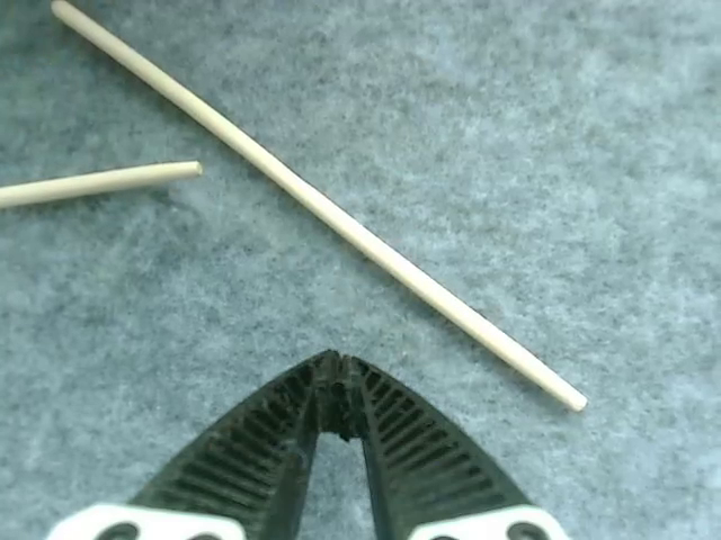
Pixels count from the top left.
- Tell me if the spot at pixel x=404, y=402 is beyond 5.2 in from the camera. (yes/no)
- no
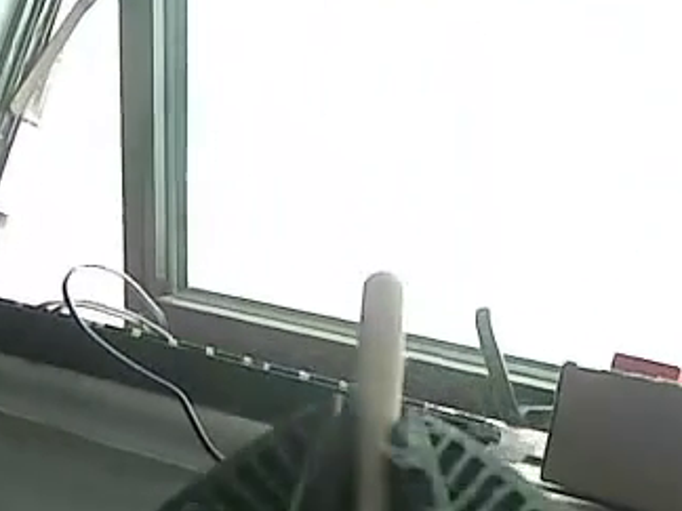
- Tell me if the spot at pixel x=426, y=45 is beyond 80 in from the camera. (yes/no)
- no
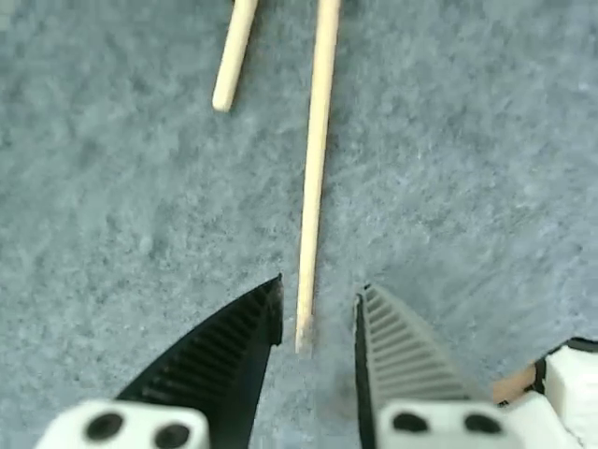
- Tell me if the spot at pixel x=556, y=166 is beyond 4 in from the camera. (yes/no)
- yes
